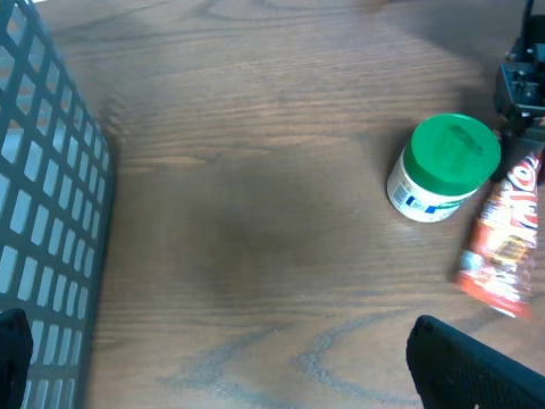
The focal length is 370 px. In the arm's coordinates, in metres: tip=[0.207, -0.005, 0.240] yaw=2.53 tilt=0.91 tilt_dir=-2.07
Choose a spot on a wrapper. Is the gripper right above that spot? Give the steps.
Wrapper: at (497, 261)
Going straight down, the gripper lands at: (263, 368)
Gap right in the picture ≈ 0.214 m
Gap up in the picture ≈ 0.089 m
Picture right, in the arm's axes = (cos(yaw), sin(yaw)) = (cos(2.53), sin(2.53)) = (-0.819, 0.574)
Picture up, in the arm's axes = (-sin(yaw), cos(yaw)) = (-0.574, -0.819)
Move = gap right × picture right + gap up × picture up = 0.214 × (-0.819, 0.574) + 0.089 × (-0.574, -0.819) = (-0.226, 0.050) m
Target = tip + move = (0.207, -0.005) + (-0.226, 0.050) = (-0.019, 0.045) m
Distance to move = √((-0.226)² + 0.050²) = 0.231 m
Lined up (within 0.02 m)? 0.231 ≥ 0.02, so no
